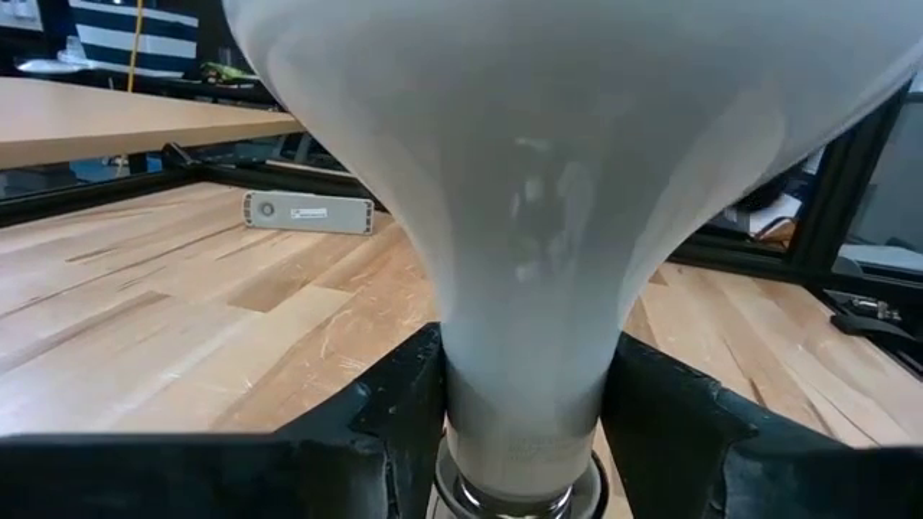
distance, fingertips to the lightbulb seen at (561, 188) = 2.3 inches
